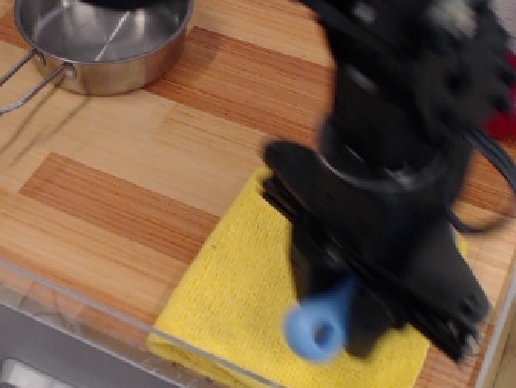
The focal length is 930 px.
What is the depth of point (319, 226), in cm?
34.5
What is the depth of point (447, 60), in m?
0.242
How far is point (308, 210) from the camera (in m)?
0.349
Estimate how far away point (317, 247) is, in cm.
34.4
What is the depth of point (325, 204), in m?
0.324
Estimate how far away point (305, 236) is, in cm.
34.5
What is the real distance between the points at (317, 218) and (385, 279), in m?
0.033
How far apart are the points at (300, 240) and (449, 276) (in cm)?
5.8
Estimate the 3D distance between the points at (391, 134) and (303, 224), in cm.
8.6
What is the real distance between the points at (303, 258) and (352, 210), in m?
0.048
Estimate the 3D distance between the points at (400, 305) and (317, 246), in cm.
3.8
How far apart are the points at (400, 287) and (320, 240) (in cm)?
3.5
